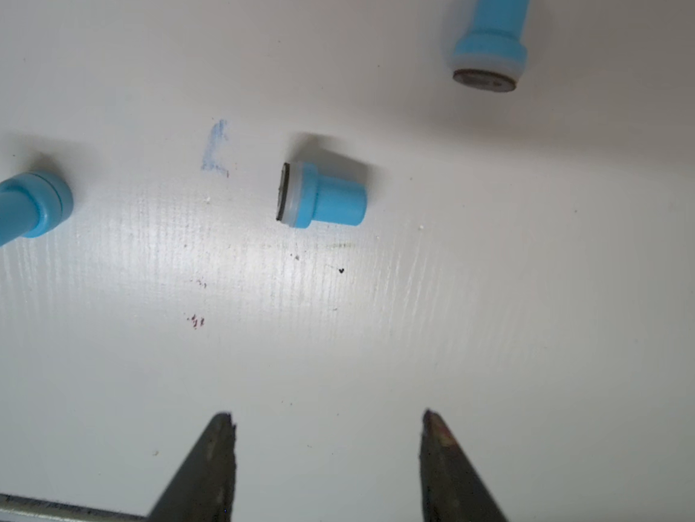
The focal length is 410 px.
Ignoring sideways offset, the small blue plastic stamp near (29, 206) is ahead of the fingertips along the gripper's axis by 9.1 centimetres.
The axial distance from the jaws to the blue cap near (489, 59) is 8.7 centimetres.
In the left-right direction, the blue cap near (489, 59) is displaced from the claw by 5.6 centimetres to the right.
Lining my fingers up with the small blue plastic stamp near (29, 206) takes a sideways move of 12.7 centimetres to the left.
